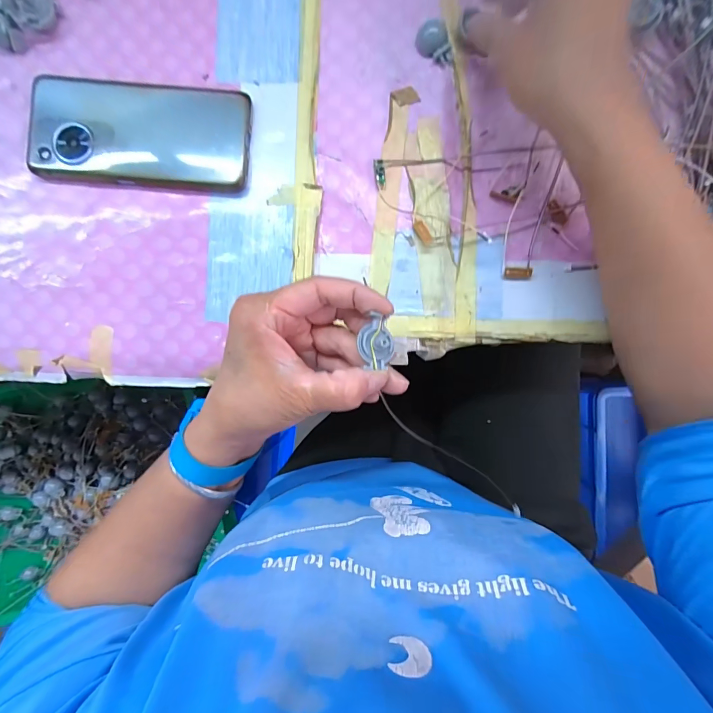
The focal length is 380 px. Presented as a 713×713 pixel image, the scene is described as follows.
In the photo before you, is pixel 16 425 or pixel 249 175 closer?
pixel 249 175

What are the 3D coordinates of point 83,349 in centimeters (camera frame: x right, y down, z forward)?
(-21.7, -0.6, 30.4)

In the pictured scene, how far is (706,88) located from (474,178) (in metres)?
0.18

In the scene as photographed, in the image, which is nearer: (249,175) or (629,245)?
(629,245)

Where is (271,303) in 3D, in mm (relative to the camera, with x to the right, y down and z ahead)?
(-49, -31, 221)

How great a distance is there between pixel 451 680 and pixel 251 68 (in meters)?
0.42

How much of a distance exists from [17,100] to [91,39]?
0.250ft

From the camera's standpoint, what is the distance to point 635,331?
0.851ft

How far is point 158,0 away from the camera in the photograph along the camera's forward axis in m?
0.30

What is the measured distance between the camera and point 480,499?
1.136 ft

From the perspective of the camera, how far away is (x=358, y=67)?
0.30 metres

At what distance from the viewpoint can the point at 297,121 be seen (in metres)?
0.30

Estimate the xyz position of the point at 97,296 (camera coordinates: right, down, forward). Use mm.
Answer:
(-207, -48, 305)

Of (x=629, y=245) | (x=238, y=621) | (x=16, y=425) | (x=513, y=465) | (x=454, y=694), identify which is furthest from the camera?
(x=16, y=425)

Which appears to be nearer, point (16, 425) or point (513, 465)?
point (513, 465)

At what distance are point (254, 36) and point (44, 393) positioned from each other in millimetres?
639

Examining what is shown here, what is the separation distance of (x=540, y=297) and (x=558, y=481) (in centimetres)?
23.2

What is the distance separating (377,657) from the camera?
0.18 metres

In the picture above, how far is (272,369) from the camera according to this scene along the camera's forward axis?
22.4 centimetres

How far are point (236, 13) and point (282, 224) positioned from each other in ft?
0.56

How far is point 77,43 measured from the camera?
0.30 m

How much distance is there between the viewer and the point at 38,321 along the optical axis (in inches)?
11.90

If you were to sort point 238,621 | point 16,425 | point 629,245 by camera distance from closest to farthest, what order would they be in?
point 238,621 < point 629,245 < point 16,425
